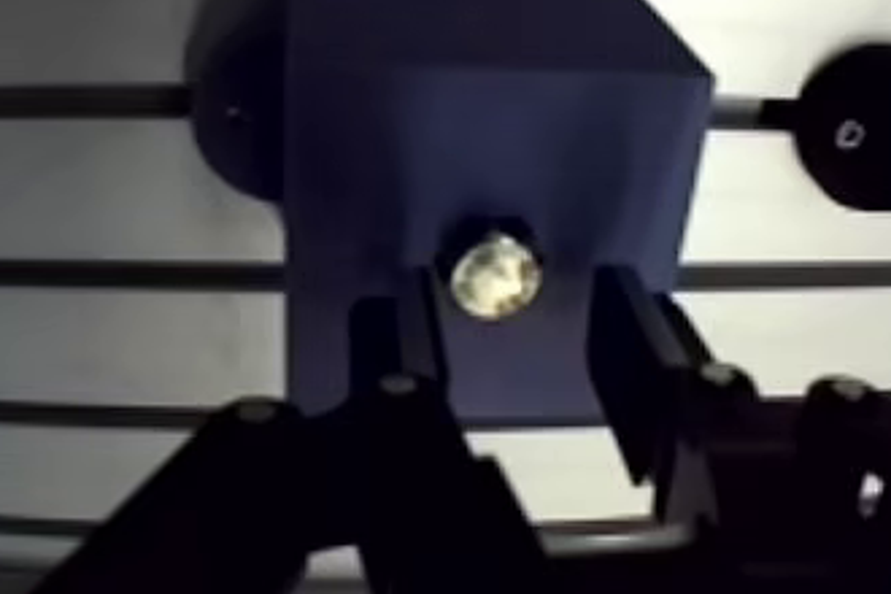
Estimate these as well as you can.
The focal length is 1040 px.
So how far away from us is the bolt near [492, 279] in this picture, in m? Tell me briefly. From the lens, the bolt near [492, 279] is about 0.179 metres away.
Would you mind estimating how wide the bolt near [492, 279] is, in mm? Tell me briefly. Width-wise, the bolt near [492, 279] comes in at 16 millimetres.
